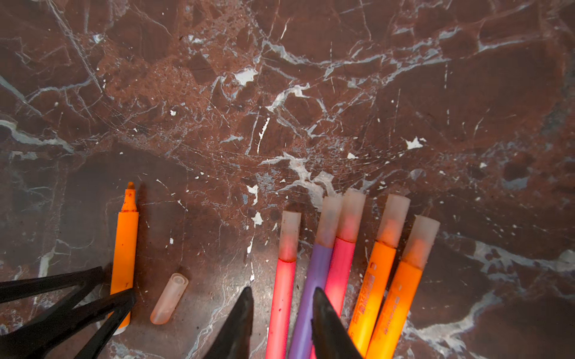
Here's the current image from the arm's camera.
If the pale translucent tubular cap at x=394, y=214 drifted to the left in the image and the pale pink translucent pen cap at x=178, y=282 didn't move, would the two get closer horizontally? yes
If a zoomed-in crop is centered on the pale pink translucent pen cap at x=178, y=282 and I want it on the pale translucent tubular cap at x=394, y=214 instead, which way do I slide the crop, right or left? right
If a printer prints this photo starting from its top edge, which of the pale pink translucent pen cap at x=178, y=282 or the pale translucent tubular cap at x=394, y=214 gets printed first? the pale translucent tubular cap
